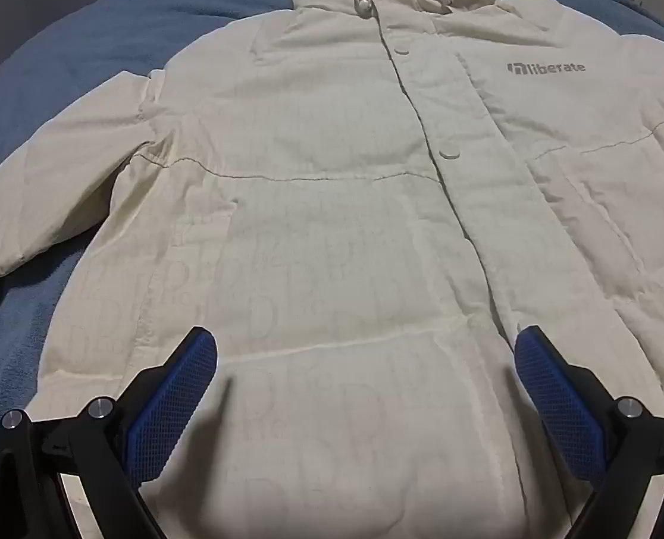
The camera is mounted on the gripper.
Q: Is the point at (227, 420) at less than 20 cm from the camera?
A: yes
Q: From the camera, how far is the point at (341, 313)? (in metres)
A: ~0.164 m
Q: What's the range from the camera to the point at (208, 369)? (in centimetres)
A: ~11.1 cm
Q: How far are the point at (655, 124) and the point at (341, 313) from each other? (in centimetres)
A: ~32.7 cm
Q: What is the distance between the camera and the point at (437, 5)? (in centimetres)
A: ~32.1 cm
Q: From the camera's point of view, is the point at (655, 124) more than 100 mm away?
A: yes
